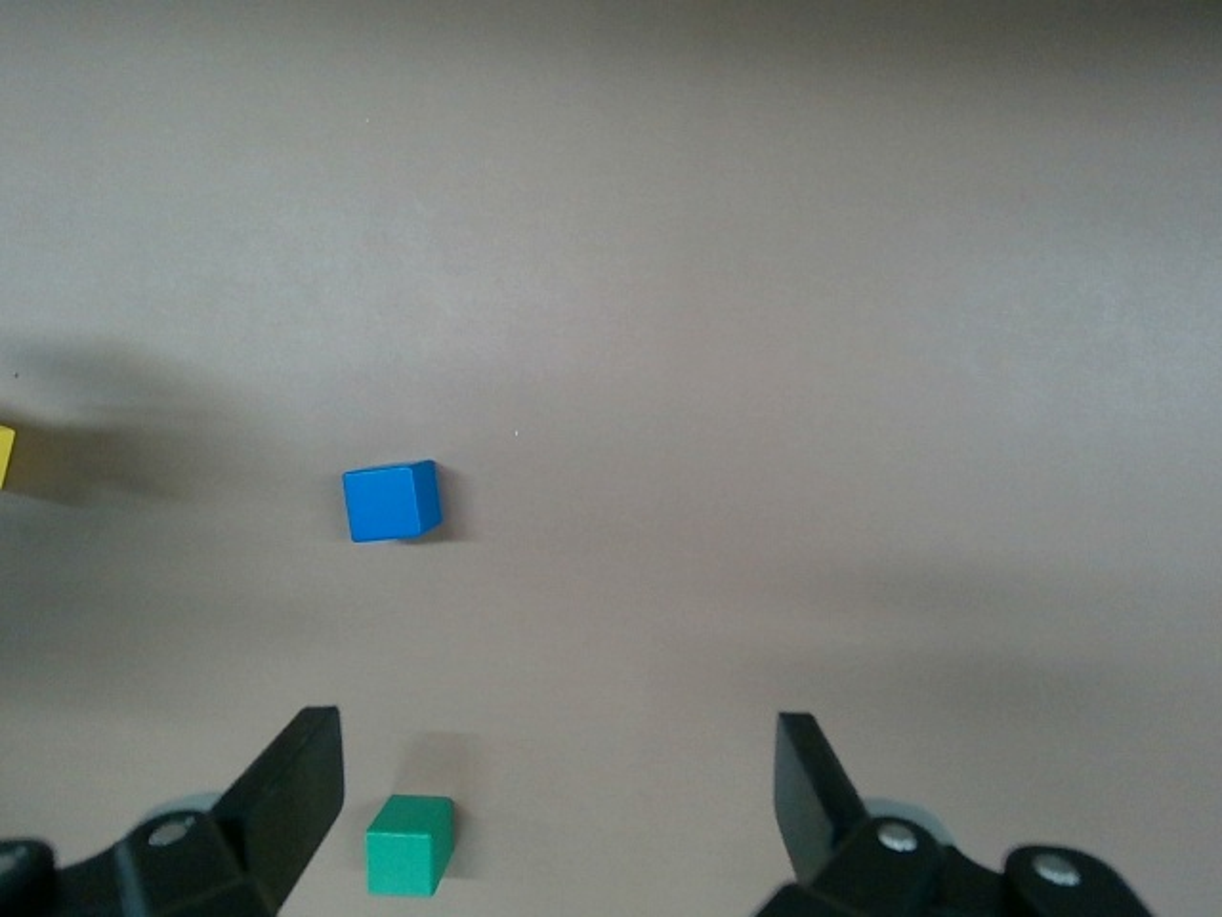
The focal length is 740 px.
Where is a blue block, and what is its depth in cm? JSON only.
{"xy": [392, 501], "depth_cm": 49.9}
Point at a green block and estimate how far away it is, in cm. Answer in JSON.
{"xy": [409, 839], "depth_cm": 52.5}
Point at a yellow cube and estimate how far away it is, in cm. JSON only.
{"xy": [6, 434], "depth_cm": 55.8}
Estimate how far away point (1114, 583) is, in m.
0.525
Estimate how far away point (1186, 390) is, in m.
0.511
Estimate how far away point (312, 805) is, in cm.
13.5
